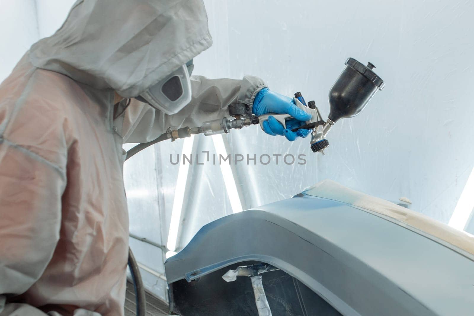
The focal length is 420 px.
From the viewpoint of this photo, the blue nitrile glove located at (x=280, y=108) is 39 inches away.
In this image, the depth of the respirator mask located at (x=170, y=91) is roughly 30 inches.
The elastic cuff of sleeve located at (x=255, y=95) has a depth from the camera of 40 inches.
